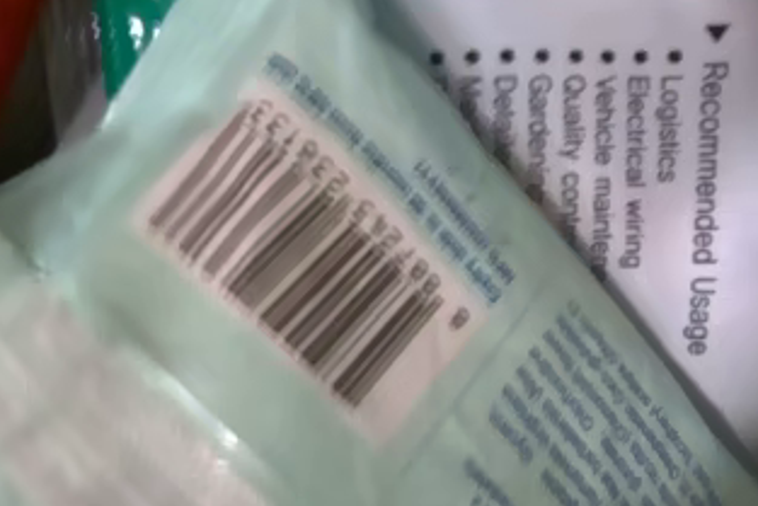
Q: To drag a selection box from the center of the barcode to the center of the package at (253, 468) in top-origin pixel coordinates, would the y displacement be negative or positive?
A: Positive
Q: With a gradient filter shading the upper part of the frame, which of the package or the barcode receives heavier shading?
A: The barcode
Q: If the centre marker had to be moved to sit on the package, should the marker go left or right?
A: Left
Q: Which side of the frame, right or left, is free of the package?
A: Right
